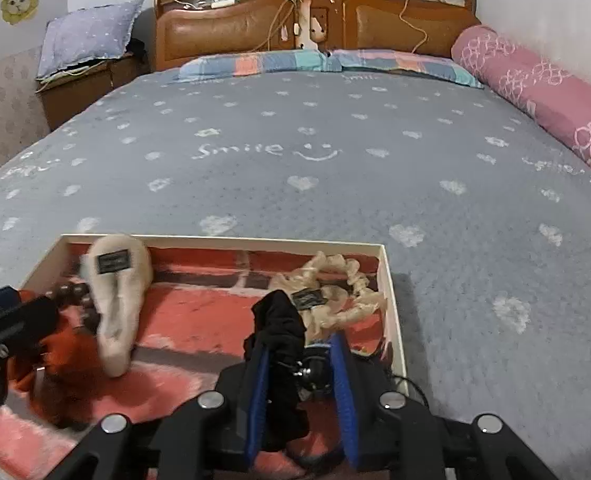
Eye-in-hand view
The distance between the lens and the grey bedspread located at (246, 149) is 514 millimeters.
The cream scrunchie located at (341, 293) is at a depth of 247 millimeters.
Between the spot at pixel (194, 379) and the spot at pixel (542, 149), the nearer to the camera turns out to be the spot at pixel (194, 379).
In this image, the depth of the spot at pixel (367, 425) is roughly 64 millimeters.
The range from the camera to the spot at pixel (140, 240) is 277 millimeters.
